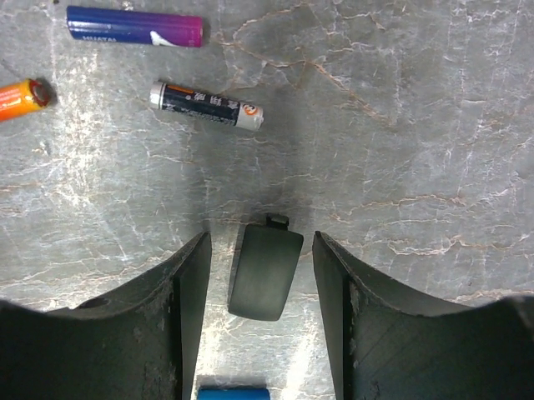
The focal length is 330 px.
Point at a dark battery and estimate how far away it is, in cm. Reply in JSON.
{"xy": [169, 97], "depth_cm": 11.8}
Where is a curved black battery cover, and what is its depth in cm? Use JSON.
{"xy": [269, 254], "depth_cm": 15.1}
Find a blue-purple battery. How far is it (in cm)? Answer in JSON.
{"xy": [89, 24], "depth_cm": 10.5}
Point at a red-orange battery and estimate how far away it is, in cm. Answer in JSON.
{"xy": [22, 97], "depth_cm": 10.9}
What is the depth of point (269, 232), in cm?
14.6
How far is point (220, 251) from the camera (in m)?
0.157
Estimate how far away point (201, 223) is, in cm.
14.9
